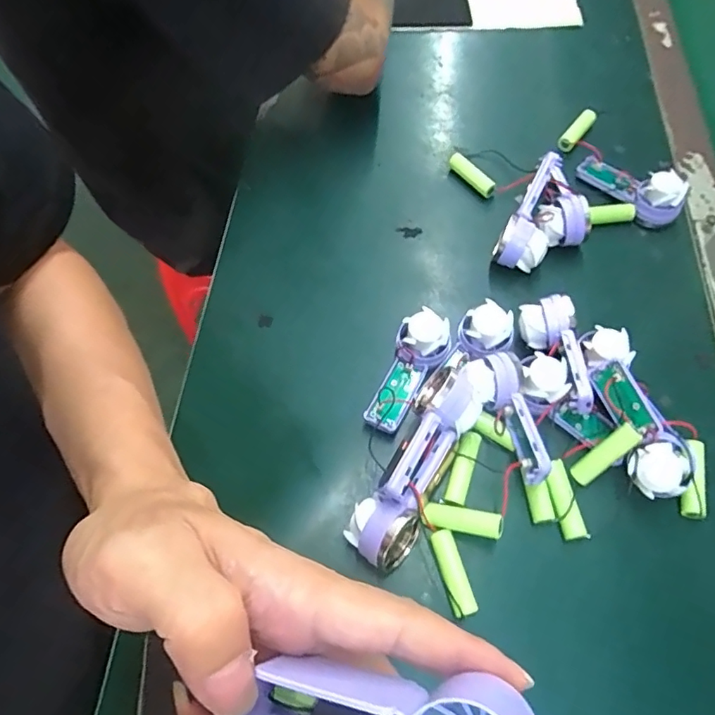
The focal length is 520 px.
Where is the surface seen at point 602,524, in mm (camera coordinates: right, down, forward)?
(161, 110, 329)

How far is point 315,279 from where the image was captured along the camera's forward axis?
44.5 cm

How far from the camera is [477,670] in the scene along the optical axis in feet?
0.544

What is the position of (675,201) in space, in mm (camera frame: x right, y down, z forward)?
(265, -129, 420)

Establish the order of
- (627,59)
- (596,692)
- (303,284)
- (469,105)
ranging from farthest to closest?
(469,105)
(627,59)
(303,284)
(596,692)

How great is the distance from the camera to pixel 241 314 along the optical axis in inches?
16.58

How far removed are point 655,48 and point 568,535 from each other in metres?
0.583

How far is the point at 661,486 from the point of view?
11.99 inches

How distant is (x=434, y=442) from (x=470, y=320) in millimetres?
102

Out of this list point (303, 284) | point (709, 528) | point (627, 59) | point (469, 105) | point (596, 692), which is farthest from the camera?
point (469, 105)

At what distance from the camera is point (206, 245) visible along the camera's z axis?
28.56 inches

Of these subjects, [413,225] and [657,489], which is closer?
[657,489]

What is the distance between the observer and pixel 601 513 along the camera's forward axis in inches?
13.02

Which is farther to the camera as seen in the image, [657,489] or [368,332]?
[368,332]

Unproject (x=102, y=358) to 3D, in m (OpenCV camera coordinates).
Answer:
(-0.141, 0.001, 0.298)

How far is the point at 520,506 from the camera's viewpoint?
336 millimetres

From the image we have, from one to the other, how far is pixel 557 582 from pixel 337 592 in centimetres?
21.0

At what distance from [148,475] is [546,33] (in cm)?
64.3

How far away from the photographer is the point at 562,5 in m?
0.644

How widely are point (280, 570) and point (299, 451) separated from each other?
18.6 cm

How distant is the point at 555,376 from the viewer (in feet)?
1.123

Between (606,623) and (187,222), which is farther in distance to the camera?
(187,222)

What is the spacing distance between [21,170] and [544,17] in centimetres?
64.0
